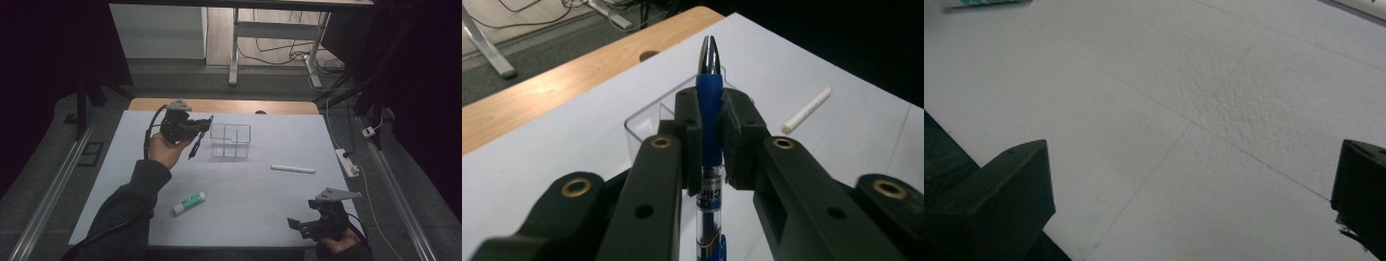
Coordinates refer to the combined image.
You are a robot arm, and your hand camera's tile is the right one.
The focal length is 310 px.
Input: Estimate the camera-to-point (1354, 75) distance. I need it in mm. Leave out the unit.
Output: 188
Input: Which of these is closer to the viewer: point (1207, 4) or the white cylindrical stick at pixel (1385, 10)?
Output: white cylindrical stick at pixel (1385, 10)
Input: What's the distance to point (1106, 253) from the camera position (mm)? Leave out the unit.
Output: 174
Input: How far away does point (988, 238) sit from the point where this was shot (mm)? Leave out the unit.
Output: 65
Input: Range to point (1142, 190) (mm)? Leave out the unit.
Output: 186
